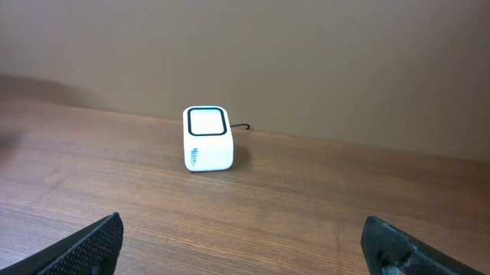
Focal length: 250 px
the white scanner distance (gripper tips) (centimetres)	36.0
